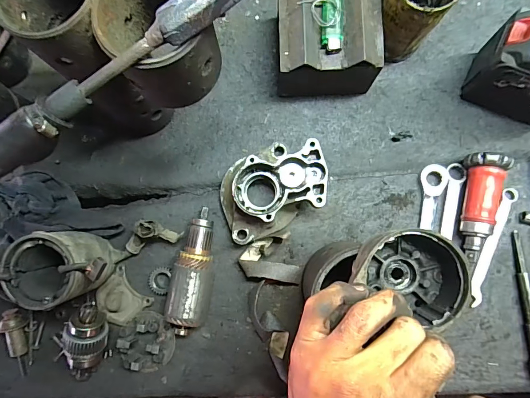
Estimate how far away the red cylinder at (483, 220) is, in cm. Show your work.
Edges: (503, 154), (471, 273)
Physical size parallel to the image plane ≈ 15.1 cm
Size in the image = sqrt((503 - 471)^2 + (273 - 154)^2) = 123 px
Focal length ≈ 350 px
Depth = focal length * physical size / size in the image = 350 * 15.1 / 123 = 43.0 cm
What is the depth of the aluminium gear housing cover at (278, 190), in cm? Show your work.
Edges: (223, 213), (326, 165)
Physical size parallel to the image plane ≈ 14.6 cm
Size in the image = sqrt((326 - 223)^2 + (213 - 165)^2) = 114 px
Depth = focal length * physical size / size in the image = 350 * 14.6 / 114 = 44.8 cm
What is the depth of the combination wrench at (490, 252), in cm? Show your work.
Edges: (512, 187), (471, 307)
Physical size parallel to the image plane ≈ 16.0 cm
Size in the image = sqrt((512 - 471)^2 + (307 - 187)^2) = 127 px
Depth = focal length * physical size / size in the image = 350 * 16.0 / 127 = 44.1 cm
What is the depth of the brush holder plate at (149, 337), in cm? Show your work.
Edges: (124, 367), (172, 329)
Physical size parallel to the image plane ≈ 8.2 cm
Size in the image = sqrt((172 - 124)^2 + (367 - 329)^2) = 61 px
Depth = focal length * physical size / size in the image = 350 * 8.2 / 61 = 47.0 cm
